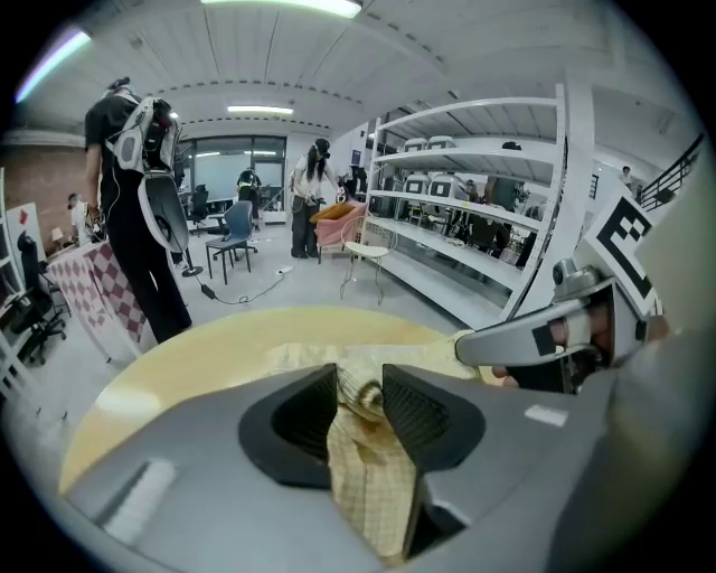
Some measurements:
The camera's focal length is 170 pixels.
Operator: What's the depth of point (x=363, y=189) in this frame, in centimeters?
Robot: I'd estimate 491.5 cm.
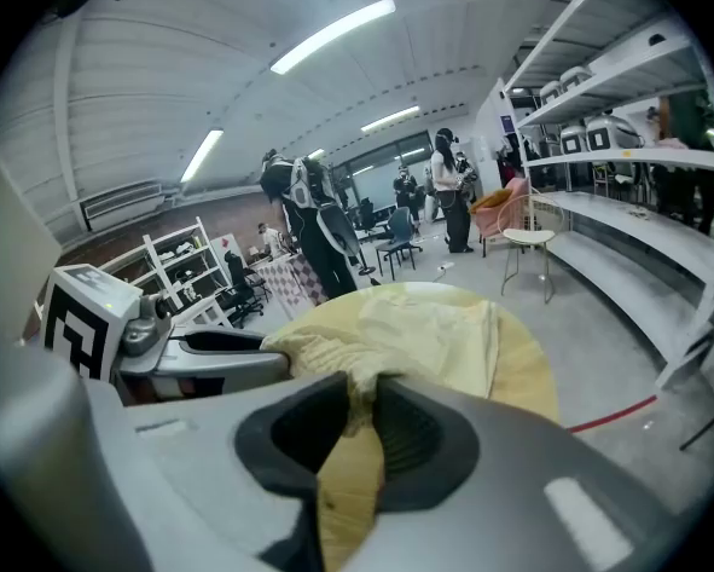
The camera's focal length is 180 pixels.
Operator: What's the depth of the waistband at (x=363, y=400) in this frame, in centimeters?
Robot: I'd estimate 10.3 cm.
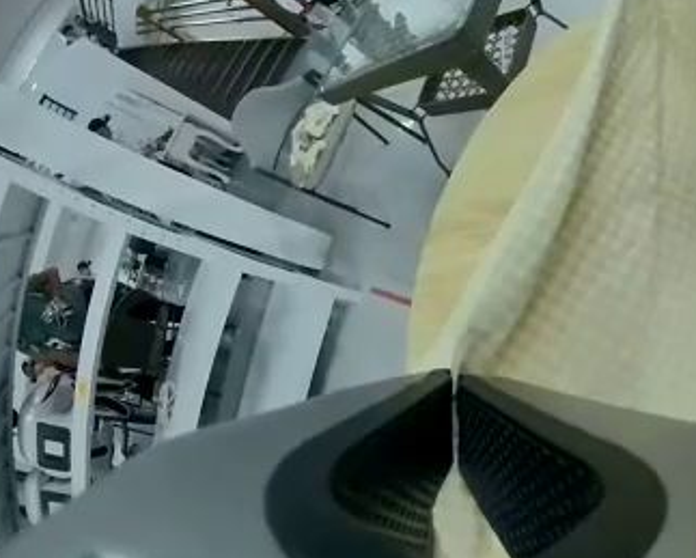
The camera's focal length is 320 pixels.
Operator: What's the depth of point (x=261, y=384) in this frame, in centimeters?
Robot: I'd estimate 184.9 cm.
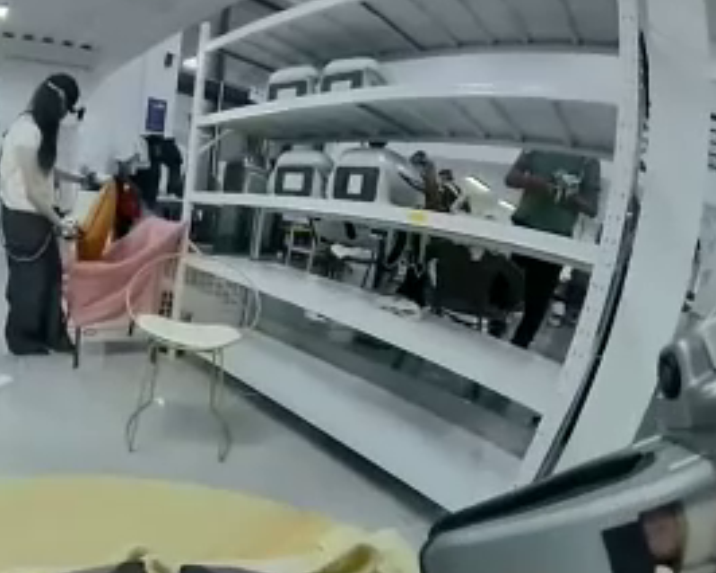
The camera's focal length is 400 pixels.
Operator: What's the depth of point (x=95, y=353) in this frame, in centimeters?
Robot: I'd estimate 206.0 cm.
